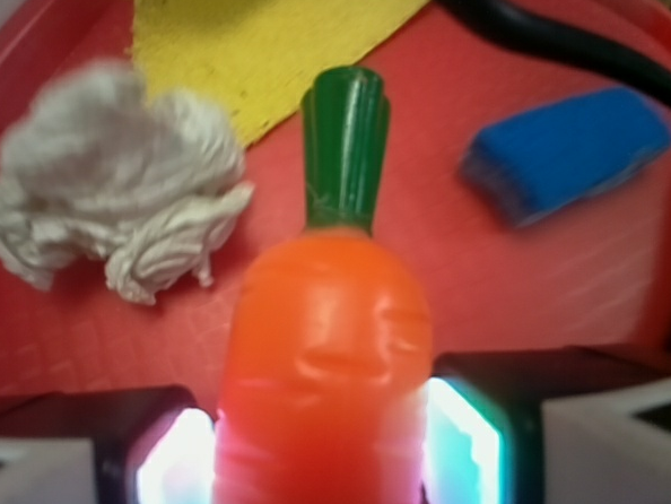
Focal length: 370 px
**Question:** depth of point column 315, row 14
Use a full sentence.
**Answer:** Point column 315, row 14 lies at roughly 144 mm from the camera.

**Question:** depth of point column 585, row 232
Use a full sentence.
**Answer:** Point column 585, row 232 lies at roughly 131 mm from the camera.

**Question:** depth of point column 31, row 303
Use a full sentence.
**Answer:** Point column 31, row 303 lies at roughly 105 mm from the camera.

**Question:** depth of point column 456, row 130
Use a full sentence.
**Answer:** Point column 456, row 130 lies at roughly 137 mm from the camera.

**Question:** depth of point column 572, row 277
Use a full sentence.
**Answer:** Point column 572, row 277 lies at roughly 126 mm from the camera.

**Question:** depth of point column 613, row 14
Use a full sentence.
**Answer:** Point column 613, row 14 lies at roughly 173 mm from the camera.

